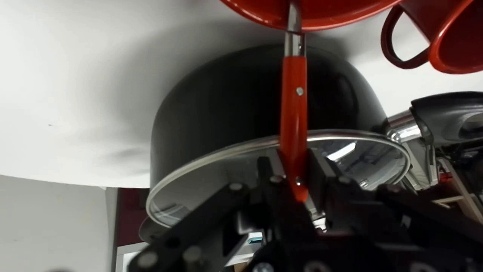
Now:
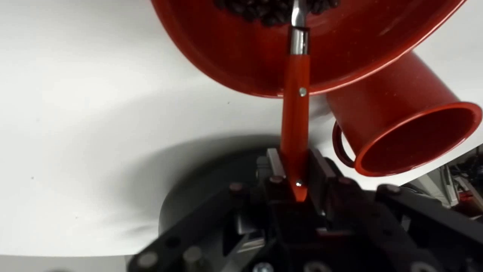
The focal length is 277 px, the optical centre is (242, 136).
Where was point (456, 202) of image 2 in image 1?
[435, 182]
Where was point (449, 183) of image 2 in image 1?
[432, 164]
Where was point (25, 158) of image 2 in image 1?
out of view
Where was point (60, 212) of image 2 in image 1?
[26, 112]
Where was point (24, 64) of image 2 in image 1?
out of view
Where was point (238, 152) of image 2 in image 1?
[258, 48]
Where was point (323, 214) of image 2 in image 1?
on the gripper
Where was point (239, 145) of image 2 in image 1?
[260, 38]
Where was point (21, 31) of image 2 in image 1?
out of view
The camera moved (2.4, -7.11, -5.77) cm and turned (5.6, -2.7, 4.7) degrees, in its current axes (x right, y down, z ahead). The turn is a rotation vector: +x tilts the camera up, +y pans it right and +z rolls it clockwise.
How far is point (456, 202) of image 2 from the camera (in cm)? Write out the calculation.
Match in image 1: (435, 182)
Lens distortion: small
Corrected for the turn = (435, 182) rotated by (-5.6, 2.7, -4.7) degrees = (464, 195)
Parallax in x = 464 - 456 = 8 px, too small to triangulate
Estimated depth ≈ 225.6 cm
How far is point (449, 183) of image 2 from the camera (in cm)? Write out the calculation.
Match in image 1: (432, 164)
Lens distortion: small
Corrected for the turn = (432, 164) rotated by (-5.6, 2.7, -4.7) degrees = (457, 176)
Parallax in x = 457 - 449 = 8 px, too small to triangulate
Estimated depth ≈ 223.2 cm
